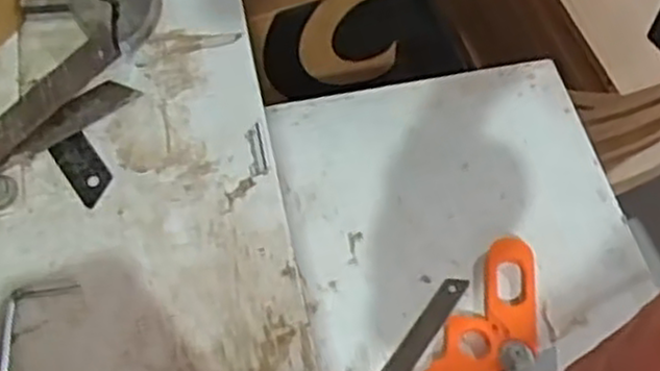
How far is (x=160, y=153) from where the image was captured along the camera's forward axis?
359 mm

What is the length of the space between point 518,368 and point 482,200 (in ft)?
0.458

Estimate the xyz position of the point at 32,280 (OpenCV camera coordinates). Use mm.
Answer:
(-125, 40, 328)

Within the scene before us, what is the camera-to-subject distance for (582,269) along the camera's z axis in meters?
0.595

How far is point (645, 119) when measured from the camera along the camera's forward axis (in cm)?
86.4

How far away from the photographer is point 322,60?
83.1cm

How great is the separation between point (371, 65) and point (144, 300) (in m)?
0.606

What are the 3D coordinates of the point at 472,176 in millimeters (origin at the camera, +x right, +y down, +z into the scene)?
(117, -7, 634)

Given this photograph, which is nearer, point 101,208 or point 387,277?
point 101,208

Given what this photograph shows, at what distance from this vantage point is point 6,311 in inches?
12.58

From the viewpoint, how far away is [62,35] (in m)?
0.394

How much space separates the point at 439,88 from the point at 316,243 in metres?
0.185

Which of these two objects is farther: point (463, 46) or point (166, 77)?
point (463, 46)

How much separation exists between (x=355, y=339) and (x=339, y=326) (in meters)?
0.015

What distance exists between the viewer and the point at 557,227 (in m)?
0.611

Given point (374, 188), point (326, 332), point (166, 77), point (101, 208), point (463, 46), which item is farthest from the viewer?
point (463, 46)

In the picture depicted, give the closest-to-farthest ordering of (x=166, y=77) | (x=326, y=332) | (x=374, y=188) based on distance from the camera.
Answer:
(x=166, y=77) → (x=326, y=332) → (x=374, y=188)

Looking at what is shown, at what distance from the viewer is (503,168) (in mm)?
638

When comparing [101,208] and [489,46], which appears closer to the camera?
[101,208]

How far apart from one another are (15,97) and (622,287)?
1.468 ft

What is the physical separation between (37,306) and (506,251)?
1.240 ft

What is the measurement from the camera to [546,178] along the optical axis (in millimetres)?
633

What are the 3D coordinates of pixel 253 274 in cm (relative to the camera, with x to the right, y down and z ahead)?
(-3.2, 3.8, 33.2)
